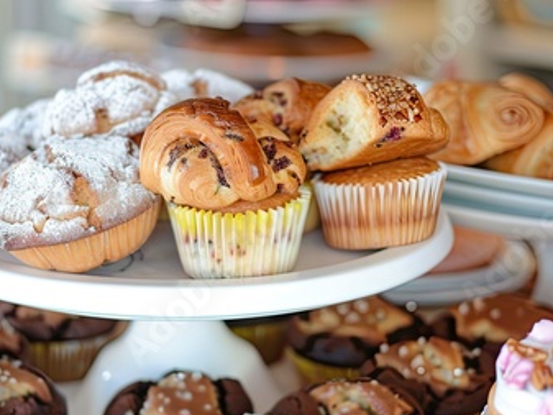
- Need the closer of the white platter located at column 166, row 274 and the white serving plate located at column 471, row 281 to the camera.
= white platter
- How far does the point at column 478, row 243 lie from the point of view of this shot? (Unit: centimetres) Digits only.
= 112.4
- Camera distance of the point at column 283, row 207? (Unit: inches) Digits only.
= 31.9
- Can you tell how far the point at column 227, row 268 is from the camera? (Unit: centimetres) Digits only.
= 81.0
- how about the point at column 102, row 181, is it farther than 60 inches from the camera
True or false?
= False.
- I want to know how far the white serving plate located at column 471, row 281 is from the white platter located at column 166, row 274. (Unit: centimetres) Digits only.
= 32.2
